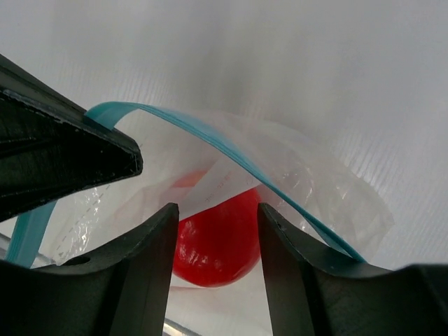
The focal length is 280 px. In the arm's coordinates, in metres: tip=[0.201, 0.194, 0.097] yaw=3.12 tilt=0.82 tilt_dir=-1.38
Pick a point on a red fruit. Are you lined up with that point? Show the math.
Red fruit: pixel (218, 246)
Spot straight below the gripper: (226, 199)
Gap right in the image ≈ -0.003 m
Gap up in the image ≈ -0.029 m
Image right, in the arm's axes = (cos(yaw), sin(yaw)) = (cos(3.12), sin(3.12)) = (-1.000, 0.022)
Image up, in the arm's axes = (-sin(yaw), cos(yaw)) = (-0.022, -1.000)
Move = gap right × image right + gap up × image up = -0.003 × (-1.000, 0.022) + (-0.029) × (-0.022, -1.000) = (0.004, 0.029) m
New position = tip + move = (0.201, 0.194) + (0.004, 0.029) = (0.205, 0.223) m
Distance to move = √(0.004² + 0.029²) = 0.029 m
Lined up (within 0.02 m)? 0.029 ≥ 0.02, so no
